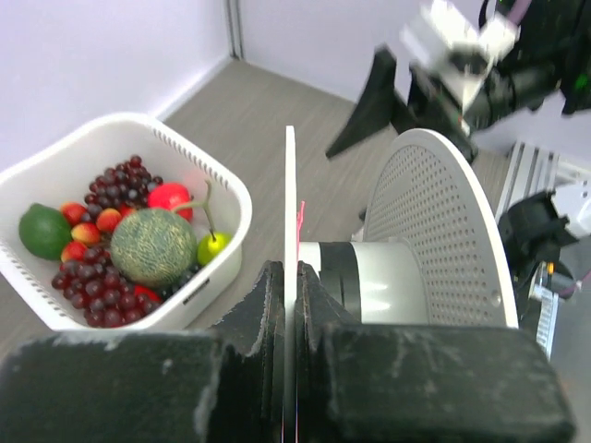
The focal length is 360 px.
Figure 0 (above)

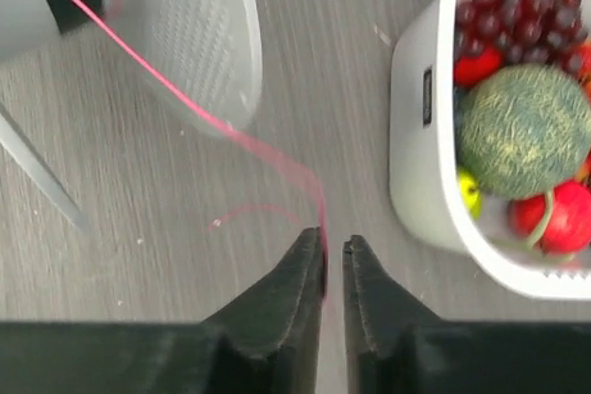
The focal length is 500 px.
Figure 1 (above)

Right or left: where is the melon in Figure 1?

Right.

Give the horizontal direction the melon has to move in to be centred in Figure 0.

Right.

